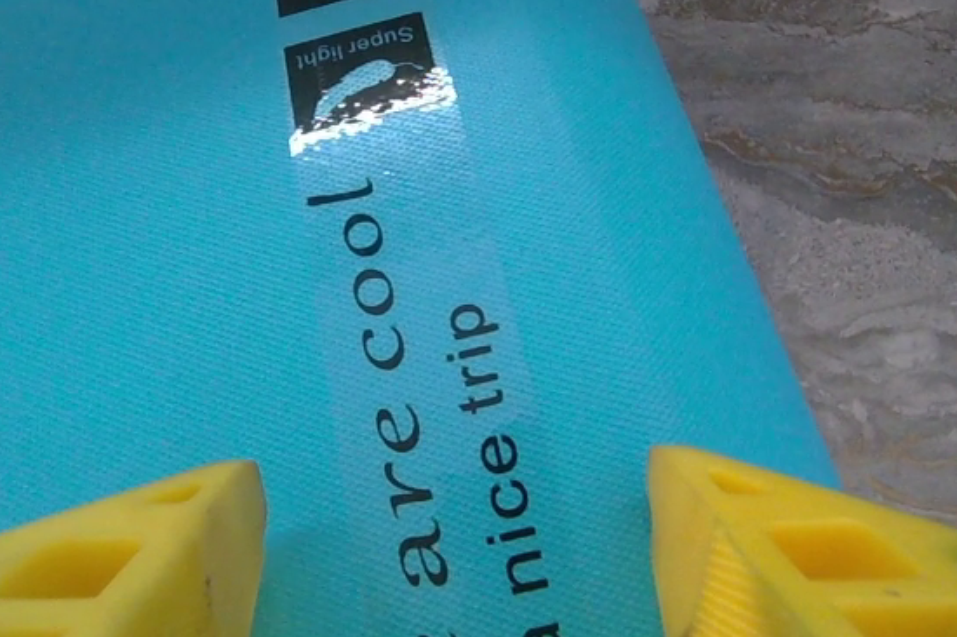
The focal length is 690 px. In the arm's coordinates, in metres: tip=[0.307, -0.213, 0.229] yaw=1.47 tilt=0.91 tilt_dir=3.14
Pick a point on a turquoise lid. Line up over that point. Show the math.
Turquoise lid: at (96, 167)
Going straight down, the gripper lands at: (449, 498)
Offset right in the picture ≈ -0.067 m
Offset up in the picture ≈ 0.060 m
Picture right, in the arm's axes = (cos(yaw), sin(yaw)) = (cos(1.47), sin(1.47)) = (0.101, 0.995)
Picture up, in the arm's axes = (-sin(yaw), cos(yaw)) = (-0.995, 0.101)
Move = offset right × picture right + offset up × picture up = -0.067 × (0.101, 0.995) + 0.060 × (-0.995, 0.101) = (-0.066, -0.061) m
New position = tip + move = (0.307, -0.213) + (-0.066, -0.061) = (0.241, -0.274) m
Length of the move = √((-0.066)² + (-0.061)²) = 0.090 m
Lined up already (within 0.02 m)? 0.090 ≥ 0.02, so no
